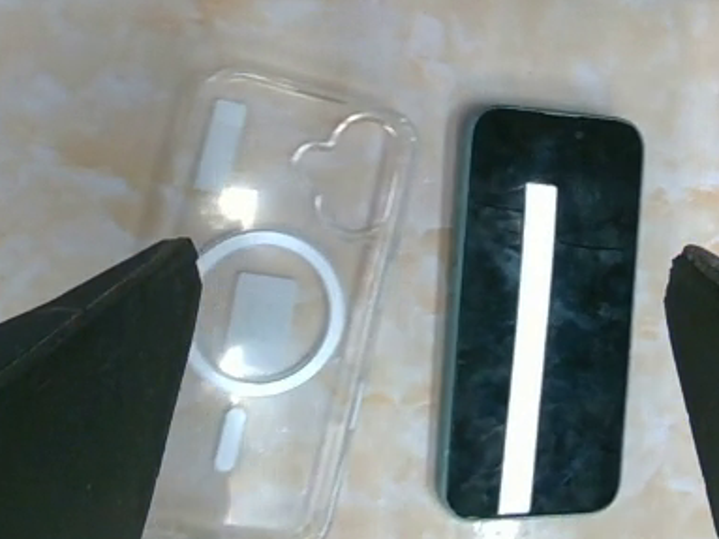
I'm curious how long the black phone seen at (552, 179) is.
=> Approximately 5.7 inches
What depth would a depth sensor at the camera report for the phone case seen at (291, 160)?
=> Approximately 10.8 inches
